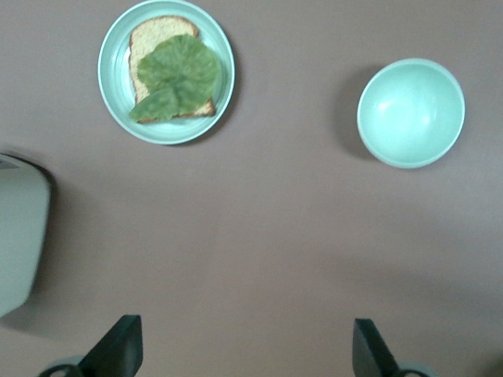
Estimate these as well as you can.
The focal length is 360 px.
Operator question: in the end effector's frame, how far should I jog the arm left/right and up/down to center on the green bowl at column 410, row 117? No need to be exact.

right by 21cm / up by 15cm

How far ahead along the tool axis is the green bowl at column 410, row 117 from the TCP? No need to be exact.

~35cm

